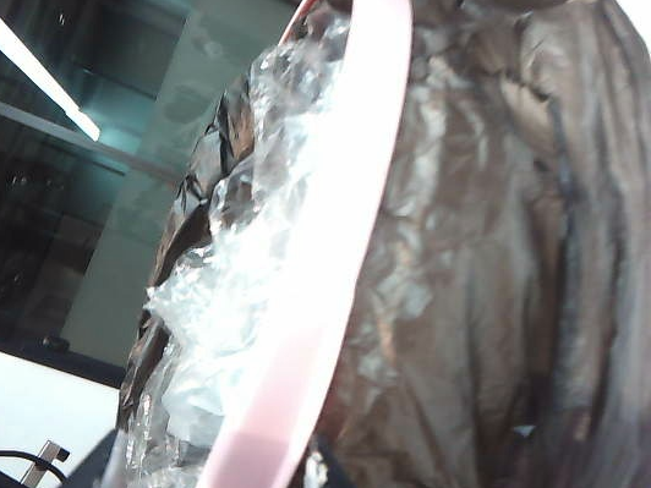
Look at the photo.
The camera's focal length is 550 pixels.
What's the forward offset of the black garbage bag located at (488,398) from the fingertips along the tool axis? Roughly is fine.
The black garbage bag is 24 millimetres ahead.
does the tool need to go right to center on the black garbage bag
yes
